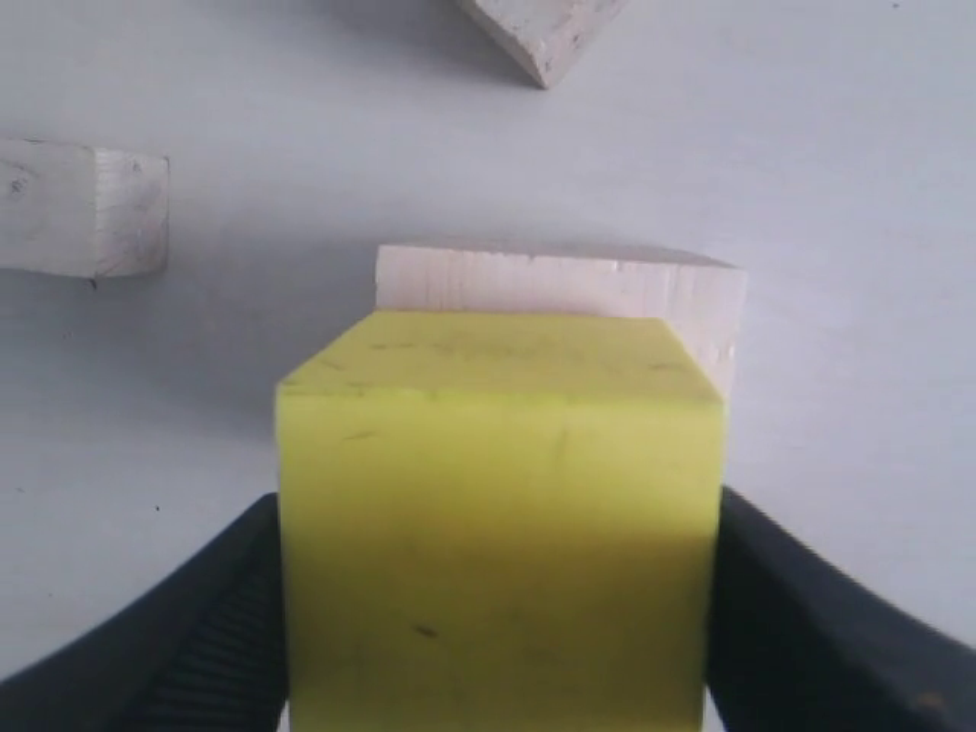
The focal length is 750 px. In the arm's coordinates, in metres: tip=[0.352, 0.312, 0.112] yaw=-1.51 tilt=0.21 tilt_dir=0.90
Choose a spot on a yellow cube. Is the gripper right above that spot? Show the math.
Yellow cube: at (499, 479)
Going straight down, the gripper lands at: (548, 355)
Gap right in the image ≈ 0.003 m
Gap up in the image ≈ 0.022 m (as if seen from straight overhead; perspective puts the point's pixel below the landing spot)
Image right, in the arm's axes = (cos(yaw), sin(yaw)) = (cos(-1.51), sin(-1.51)) = (0.061, -0.998)
Image up, in the arm's axes = (-sin(yaw), cos(yaw)) = (0.998, 0.061)
Move = gap right × image right + gap up × image up = 0.003 × (0.061, -0.998) + 0.022 × (0.998, 0.061) = (0.022, -0.002) m
Target = tip + move = (0.352, 0.312) + (0.022, -0.002) = (0.374, 0.310) m
Distance to move = √(0.022² + (-0.002)²) = 0.022 m
Lined up (within 0.02 m)? 0.022 ≥ 0.02, so no
